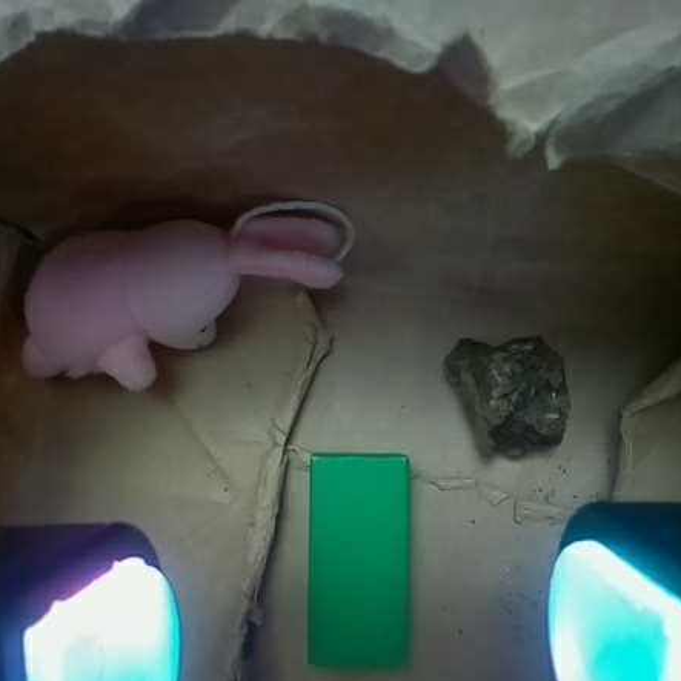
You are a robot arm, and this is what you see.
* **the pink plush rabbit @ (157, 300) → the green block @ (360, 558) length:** 9.8 centimetres
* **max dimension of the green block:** 6.5 centimetres
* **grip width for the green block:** 3.1 centimetres
